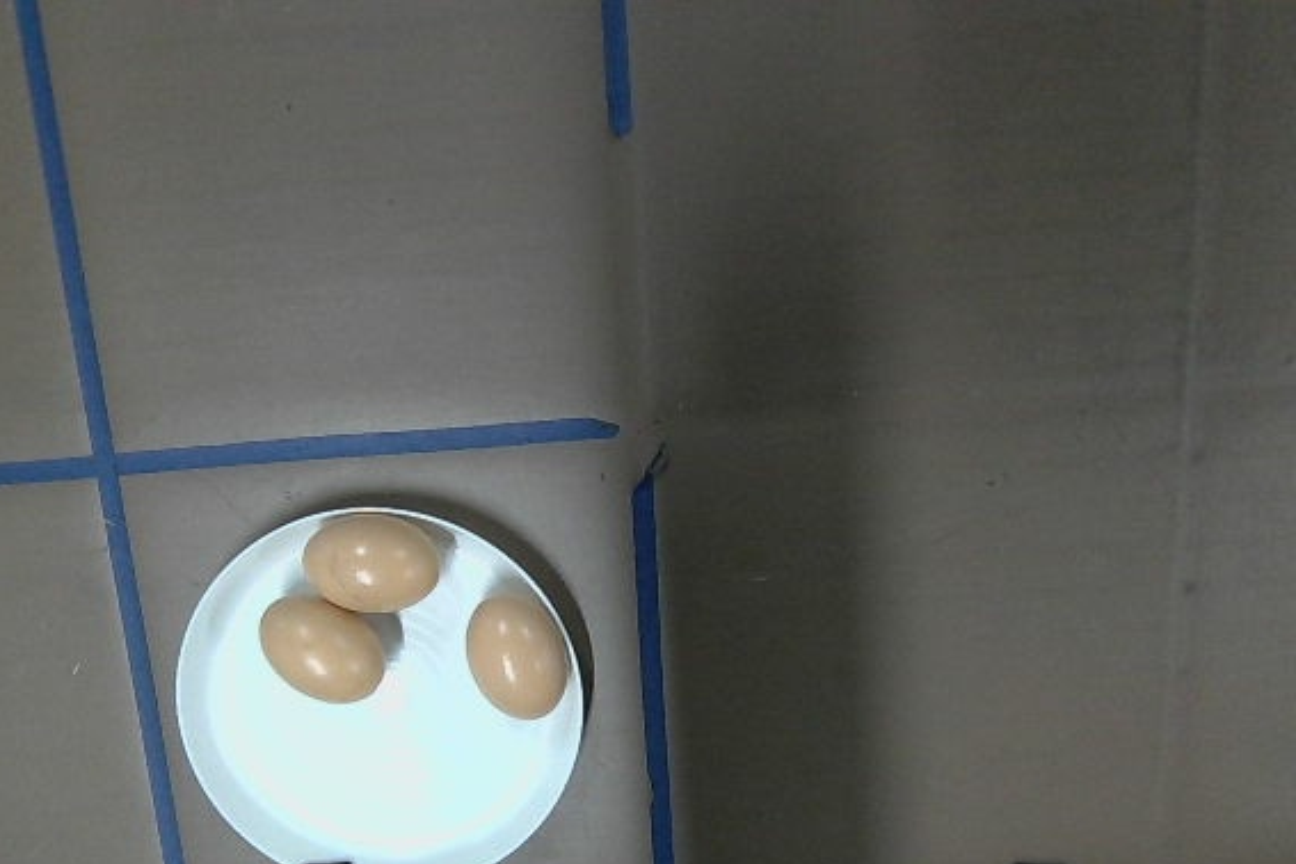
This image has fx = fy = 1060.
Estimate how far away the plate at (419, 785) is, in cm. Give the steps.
Actual size ≈ 18.5 cm
Opposite edges: (187, 637), (575, 758)
Apparent size = √((575 - 187)² + (758 - 637)²) = 406 px
Depth = focal length · actual size / apparent size = 1060 · 18.5 / 406 = 48.3 cm
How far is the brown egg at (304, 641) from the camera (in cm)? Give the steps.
Actual size ≈ 5.7 cm
Opposite edges: (261, 620), (380, 679)
Apparent size = √((380 - 261)² + (679 - 620)²) = 133 px
Depth = focal length · actual size / apparent size = 1060 · 5.7 / 133 = 45.4 cm
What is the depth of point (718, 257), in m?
0.445
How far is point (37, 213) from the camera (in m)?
0.449
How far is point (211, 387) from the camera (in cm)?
46.3
